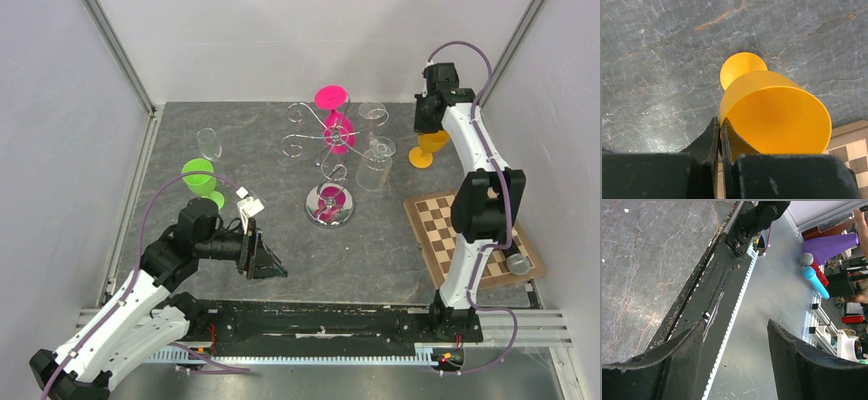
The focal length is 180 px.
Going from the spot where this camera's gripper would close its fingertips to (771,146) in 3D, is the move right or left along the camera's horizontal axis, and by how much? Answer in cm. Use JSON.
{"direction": "right", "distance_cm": 4.6}

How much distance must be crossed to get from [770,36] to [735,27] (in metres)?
0.055

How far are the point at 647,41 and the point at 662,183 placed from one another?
0.285m

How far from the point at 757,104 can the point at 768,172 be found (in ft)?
0.494

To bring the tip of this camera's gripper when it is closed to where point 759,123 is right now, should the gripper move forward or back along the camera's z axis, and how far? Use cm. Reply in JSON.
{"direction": "forward", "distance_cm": 3.2}

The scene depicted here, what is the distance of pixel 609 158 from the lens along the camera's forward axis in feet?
0.105

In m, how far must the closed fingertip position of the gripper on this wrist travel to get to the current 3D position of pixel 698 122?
0.165

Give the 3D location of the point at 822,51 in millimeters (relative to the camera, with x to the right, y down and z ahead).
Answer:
(139, -76, 293)

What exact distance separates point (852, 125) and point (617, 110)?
400 mm

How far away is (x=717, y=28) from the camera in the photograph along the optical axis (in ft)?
0.888

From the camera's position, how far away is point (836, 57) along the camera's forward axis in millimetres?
298

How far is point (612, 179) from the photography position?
0.030 m

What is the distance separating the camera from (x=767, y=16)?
0.897 ft

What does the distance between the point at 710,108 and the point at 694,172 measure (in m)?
0.263

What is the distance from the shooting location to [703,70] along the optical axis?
284 mm

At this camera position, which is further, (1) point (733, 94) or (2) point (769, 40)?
(2) point (769, 40)

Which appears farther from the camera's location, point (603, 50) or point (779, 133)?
point (603, 50)

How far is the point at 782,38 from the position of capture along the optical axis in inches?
11.15

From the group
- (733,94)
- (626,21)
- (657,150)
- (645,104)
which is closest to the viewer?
(733,94)

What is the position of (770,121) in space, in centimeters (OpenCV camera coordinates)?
(3.5, 2.1, 17.9)

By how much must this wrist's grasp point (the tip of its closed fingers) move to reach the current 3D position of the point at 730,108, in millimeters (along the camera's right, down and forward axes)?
(9, -11, -26)

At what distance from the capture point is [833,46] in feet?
0.962

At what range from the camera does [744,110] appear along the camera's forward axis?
0.180 m

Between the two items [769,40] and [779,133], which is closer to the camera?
[779,133]

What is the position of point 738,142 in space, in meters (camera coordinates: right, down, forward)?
(0.001, 0.022, 0.092)

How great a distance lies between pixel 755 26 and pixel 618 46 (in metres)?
0.214

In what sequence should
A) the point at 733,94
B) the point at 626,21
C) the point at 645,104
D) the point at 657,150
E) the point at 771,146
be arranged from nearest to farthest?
the point at 733,94
the point at 771,146
the point at 626,21
the point at 645,104
the point at 657,150
